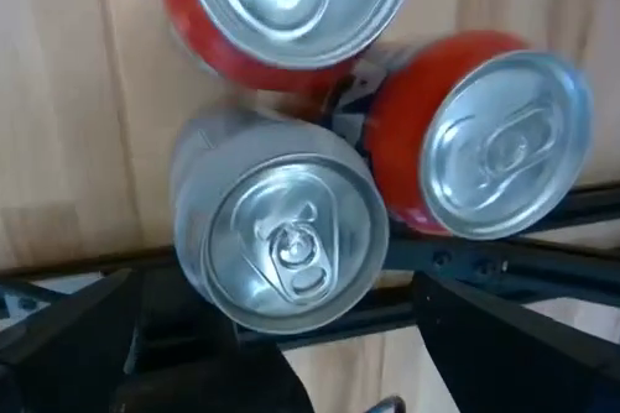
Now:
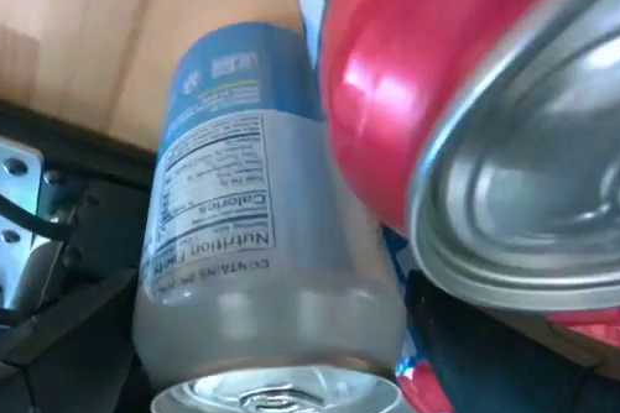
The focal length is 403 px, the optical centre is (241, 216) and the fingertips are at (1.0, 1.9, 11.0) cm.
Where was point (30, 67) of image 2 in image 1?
[74, 225]
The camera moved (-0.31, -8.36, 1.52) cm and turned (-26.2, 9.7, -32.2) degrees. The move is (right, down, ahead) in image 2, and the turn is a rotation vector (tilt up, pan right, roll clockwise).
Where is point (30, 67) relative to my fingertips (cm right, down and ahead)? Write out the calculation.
In image 1: (74, 225)
Lens distortion: small
Without the rotation = (74, 225) rotated by (26.2, -9.7, 32.2) degrees = (40, -115)
Parallax in y = -115 - 67 = -182 px
Pixels from centre = -115 - 216 = -331 px
Depth = (focal length · move down - pixels from centre · move ahead) / parallax = (403 · (-8.36) - (-331) · 1.52) / (-182) = (-3369.08 - (-503.12)) / (-182) = -2865.96 / (-182) = 15.7 cm
Right of the camera = (x - centre x) · depth / focal length = (30 - 241) · 15.7 / 403 = -8.2 cm
Down from the camera = (y - centre y) · depth / focal length = (67 - 216) · 15.7 / 403 = -5.8 cm
Offset = (right, down, depth) - fingertips = (-8.2, -5.8, 15.7) - (1.0, 1.9, 11.0) = (-9.2, -7.7, 4.7) cm
Would closing now pinch that exact spot? no
